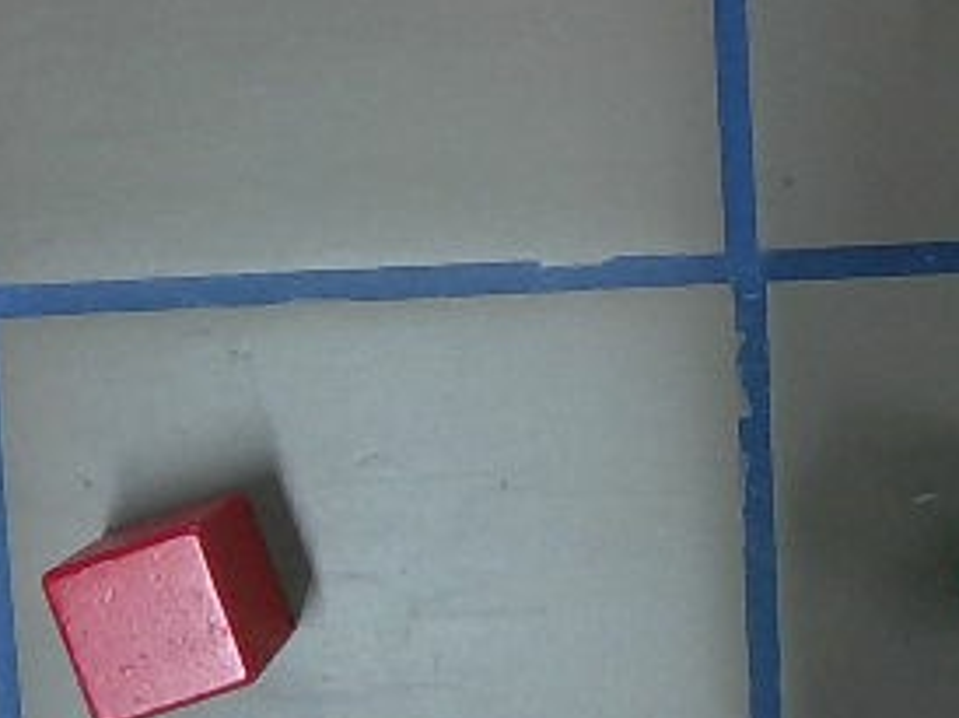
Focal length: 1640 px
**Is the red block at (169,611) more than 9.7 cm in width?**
nope

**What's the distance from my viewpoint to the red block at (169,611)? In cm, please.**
44.9 cm

